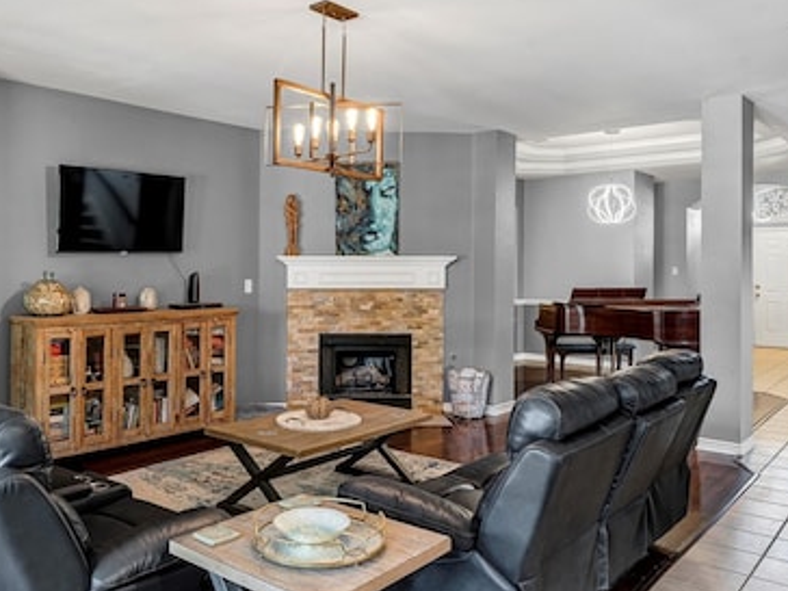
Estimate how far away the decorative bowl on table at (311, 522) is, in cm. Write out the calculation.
Edges: (271, 524), (351, 524)
Real size ≈ 22.4 cm
Size in the image = 351 - 271 = 80 px
Focal length ≈ 730 px
Distance = focal length * real size / size in the image = 730 * 22.4 / 80 = 204.4 cm
